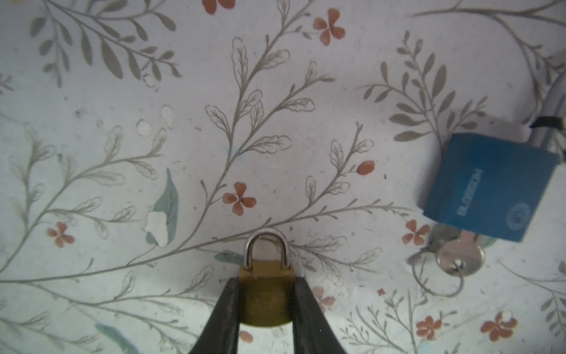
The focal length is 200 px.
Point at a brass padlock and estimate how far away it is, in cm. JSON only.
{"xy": [266, 278], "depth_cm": 8.3}
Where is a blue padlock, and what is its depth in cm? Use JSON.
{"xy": [494, 176], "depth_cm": 7.4}
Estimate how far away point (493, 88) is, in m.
0.082
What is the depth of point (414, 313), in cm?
9.9
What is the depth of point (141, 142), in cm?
8.7
